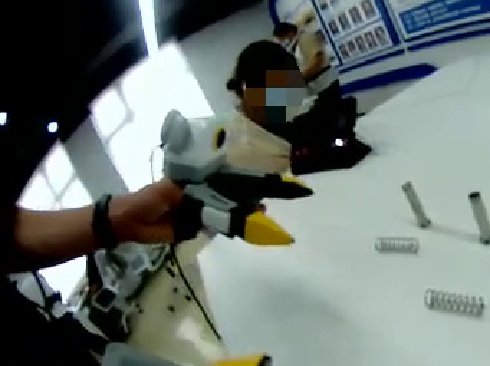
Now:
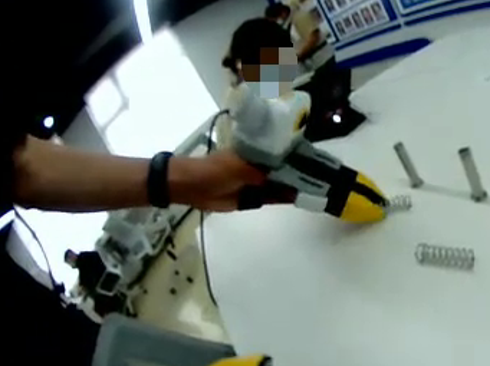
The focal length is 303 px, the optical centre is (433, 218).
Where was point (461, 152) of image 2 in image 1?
[472, 197]
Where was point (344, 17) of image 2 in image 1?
[347, 41]
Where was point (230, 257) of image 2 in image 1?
[233, 288]
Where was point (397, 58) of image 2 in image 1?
[400, 84]
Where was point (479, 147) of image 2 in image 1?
[488, 188]
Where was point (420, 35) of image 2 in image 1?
[423, 60]
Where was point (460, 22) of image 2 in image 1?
[463, 48]
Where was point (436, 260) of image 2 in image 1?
[444, 306]
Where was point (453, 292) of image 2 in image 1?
[463, 338]
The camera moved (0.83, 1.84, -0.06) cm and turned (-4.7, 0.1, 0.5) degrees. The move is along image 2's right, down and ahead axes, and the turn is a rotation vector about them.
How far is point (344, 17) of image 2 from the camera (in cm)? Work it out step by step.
Same point in image 1: (347, 41)
Lens distortion: too large to triangulate
Depth by eye ~ 278.2 cm
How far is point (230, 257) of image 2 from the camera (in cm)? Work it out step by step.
Same point in image 1: (233, 288)
Lens distortion: too large to triangulate
Depth by eye ~ 40.9 cm
